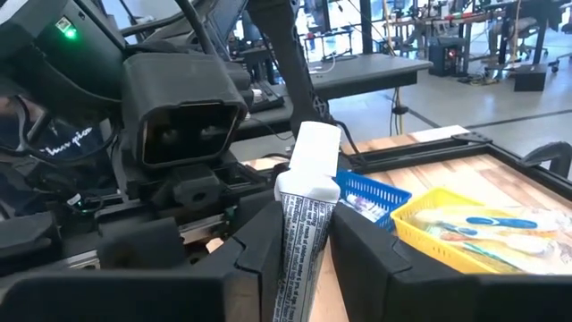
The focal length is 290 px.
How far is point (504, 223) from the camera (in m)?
0.34
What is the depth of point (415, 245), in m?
0.39
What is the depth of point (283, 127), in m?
0.95
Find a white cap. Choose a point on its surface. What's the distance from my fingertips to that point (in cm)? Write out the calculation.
Where the fingertips would meet: pixel (311, 212), depth ≈ 10.9 cm
White cap: pixel (316, 148), depth ≈ 10.7 cm
Forward = object depth - fingertip depth = 10.7 - 10.9 = -0.2 cm
Right of the fingertips ≈ 0.2 cm
Down from the fingertips ≈ -2.4 cm
Total distance = √(forward² + right² + down²) = √((-0.2)² + 0.2² + (-2.4)²) = 2.4 cm
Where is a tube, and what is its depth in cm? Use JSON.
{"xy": [307, 189], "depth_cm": 9.7}
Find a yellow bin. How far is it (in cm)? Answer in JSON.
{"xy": [440, 198], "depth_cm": 43.5}
